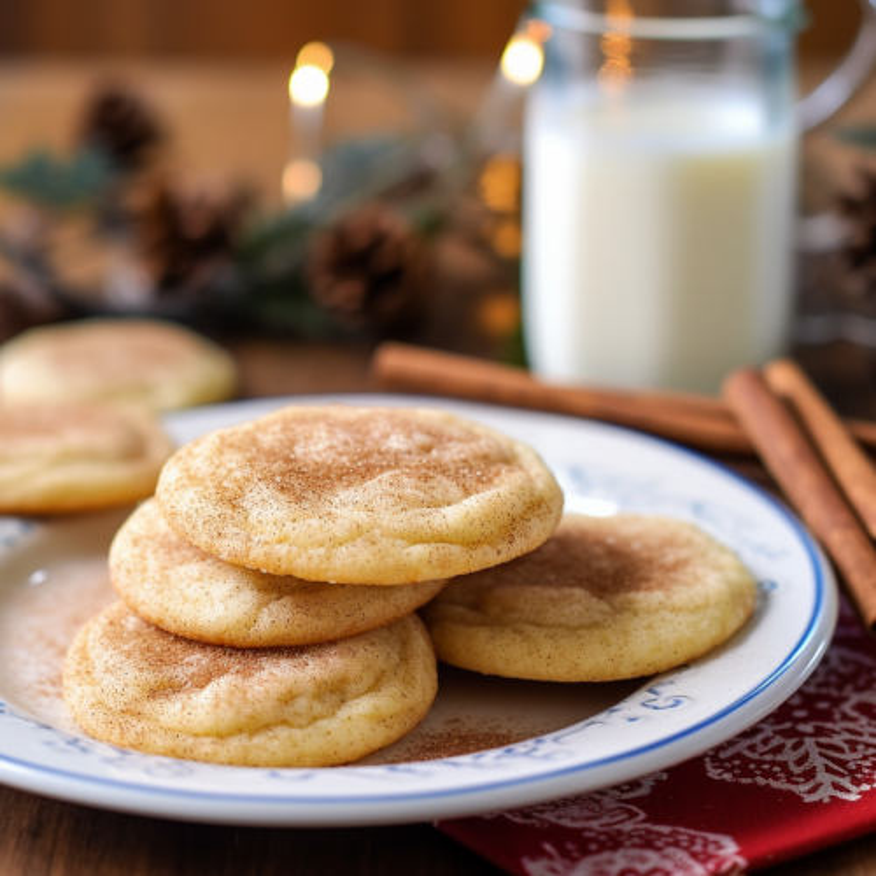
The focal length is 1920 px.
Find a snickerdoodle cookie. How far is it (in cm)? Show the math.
Location: (361, 496)
Endpoints: (158, 489), (561, 500)
Apparent size = sqrt((561 - 158)**2 + (500 - 489)**2) = 403 px
Actual size ~ 7.8 cm
Distance = focal length * actual size / apparent size = 1920 * 7.8 / 403 = 37.2 cm
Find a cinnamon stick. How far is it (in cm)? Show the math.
Location: (558, 400)
Endpoints: (372, 361), (743, 435)
Apparent size = sqrt((743 - 372)**2 + (435 - 361)**2) = 378 px
Actual size ~ 10.2 cm
Distance = focal length * actual size / apparent size = 1920 * 10.2 / 378 = 51.8 cm
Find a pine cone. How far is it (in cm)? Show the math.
Location: (368, 270)
Endpoints: (361, 328), (375, 204)
Apparent size = sqrt((375 - 361)**2 + (328 - 204)**2) = 125 px
Actual size ~ 4.0 cm
Distance = focal length * actual size / apparent size = 1920 * 4.0 / 125 = 61.4 cm
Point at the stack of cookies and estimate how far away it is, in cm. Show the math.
Location: (300, 582)
Endpoints: (79, 722), (517, 442)
Apparent size = sqrt((517 - 79)**2 + (722 - 442)**2) = 520 px
Actual size ~ 10.0 cm
Distance = focal length * actual size / apparent size = 1920 * 10.0 / 520 = 36.9 cm
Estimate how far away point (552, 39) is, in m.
0.525
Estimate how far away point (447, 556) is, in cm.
36.3
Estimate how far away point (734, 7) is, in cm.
52.9
